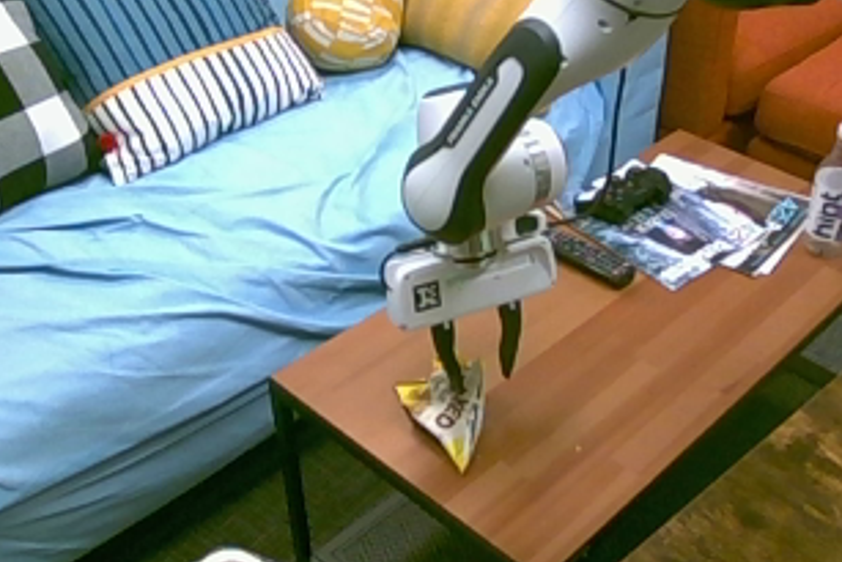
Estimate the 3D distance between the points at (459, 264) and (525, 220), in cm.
8.8
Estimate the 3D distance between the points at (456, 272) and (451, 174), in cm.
21.1
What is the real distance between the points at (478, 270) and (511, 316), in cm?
7.8
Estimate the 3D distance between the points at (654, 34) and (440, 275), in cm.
38.3
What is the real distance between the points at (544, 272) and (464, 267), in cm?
10.8
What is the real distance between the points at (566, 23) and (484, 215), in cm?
20.4
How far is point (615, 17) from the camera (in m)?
0.910
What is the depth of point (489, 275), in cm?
121.6
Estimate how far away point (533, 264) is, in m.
1.239
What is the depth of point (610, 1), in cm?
90.3
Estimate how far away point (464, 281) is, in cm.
120.4
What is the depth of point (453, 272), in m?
1.197
